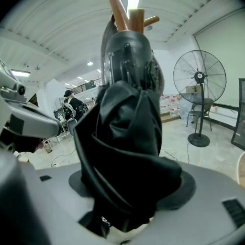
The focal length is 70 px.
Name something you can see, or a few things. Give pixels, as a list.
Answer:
- standing fan [198, 81]
- black folded umbrella [127, 138]
- wooden coat stand [119, 15]

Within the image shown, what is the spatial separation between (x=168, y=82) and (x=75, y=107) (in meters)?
3.648

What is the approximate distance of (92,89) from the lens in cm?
725.7

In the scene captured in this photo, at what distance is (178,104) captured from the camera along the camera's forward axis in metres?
1.849

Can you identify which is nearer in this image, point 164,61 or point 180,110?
point 180,110

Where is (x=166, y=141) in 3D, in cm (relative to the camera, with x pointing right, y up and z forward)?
(81.1, -36.4, 116.4)

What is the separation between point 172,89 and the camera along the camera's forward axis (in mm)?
2487

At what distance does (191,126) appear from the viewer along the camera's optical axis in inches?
50.45

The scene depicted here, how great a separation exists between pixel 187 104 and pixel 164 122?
2.717 feet

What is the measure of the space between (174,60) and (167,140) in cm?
287.8

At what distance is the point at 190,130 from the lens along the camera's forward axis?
3.915ft

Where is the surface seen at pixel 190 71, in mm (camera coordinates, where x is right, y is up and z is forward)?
(956, 742, 644)

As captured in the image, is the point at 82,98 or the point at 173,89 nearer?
the point at 173,89

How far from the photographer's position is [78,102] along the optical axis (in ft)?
5.618

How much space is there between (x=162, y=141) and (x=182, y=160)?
21.13 inches

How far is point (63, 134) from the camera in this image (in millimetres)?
2642

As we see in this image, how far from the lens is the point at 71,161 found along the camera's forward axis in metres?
1.300

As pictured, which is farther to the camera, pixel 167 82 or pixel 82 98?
pixel 82 98
